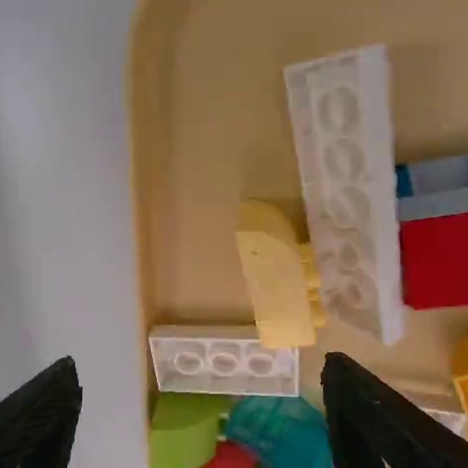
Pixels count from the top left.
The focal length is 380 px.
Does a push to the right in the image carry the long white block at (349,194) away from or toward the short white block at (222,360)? away from
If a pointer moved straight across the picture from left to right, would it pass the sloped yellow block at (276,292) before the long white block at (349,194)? yes
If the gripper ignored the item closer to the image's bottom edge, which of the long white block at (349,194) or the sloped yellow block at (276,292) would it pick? the long white block
